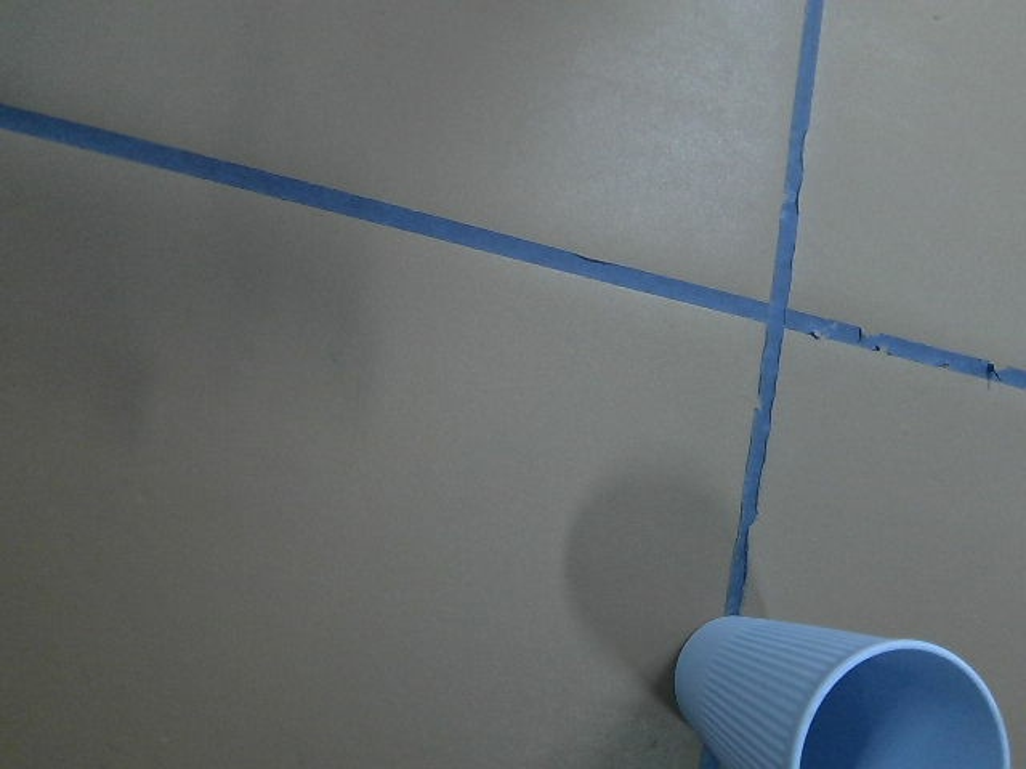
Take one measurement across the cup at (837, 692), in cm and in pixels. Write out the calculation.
True size ≈ 12.0 cm
Opposite edges: (677, 692), (989, 692)
Size in pixels = 989 - 677 = 312 px
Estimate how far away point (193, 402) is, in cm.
29.8
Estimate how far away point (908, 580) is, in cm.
37.0
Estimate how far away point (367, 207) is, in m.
0.321
